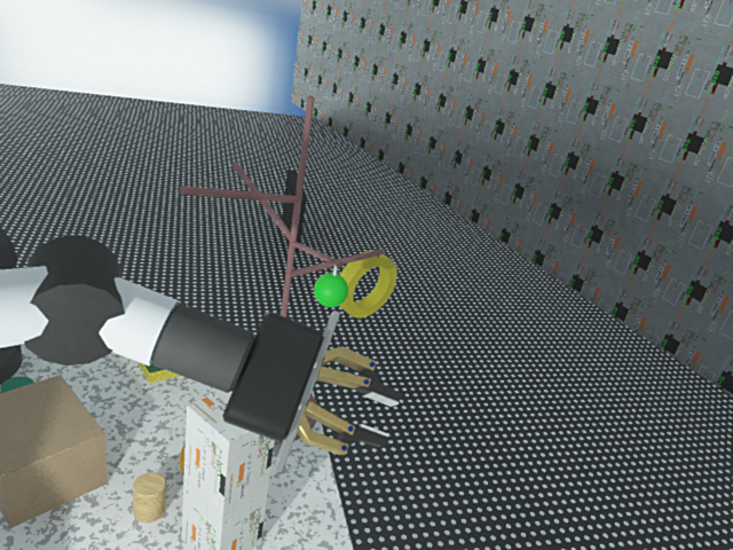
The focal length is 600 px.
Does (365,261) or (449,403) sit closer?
(365,261)

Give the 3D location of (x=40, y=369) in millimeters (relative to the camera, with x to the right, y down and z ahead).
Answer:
(-503, 146, 930)

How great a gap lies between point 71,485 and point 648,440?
190.2cm

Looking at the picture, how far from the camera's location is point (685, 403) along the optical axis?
7.520 ft

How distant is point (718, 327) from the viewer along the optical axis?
7.902 feet

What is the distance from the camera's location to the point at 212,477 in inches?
24.74

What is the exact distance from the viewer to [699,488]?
189.2 centimetres

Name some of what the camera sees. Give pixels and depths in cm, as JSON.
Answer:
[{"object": "ball", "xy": [331, 290], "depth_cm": 72.9}, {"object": "box", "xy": [47, 449], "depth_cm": 69.2}]

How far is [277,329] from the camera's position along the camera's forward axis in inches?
18.51

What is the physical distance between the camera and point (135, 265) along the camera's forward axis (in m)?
2.49

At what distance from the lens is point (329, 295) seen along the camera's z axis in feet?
2.39

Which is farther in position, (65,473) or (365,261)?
(365,261)

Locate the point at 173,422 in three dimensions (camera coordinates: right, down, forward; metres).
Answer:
(-0.282, 0.215, 0.881)

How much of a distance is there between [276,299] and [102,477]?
5.573 ft

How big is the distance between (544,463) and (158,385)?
134.3 cm

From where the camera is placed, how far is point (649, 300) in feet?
8.70

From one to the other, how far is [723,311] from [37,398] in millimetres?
2447

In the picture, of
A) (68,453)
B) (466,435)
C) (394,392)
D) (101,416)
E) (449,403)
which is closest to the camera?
(394,392)
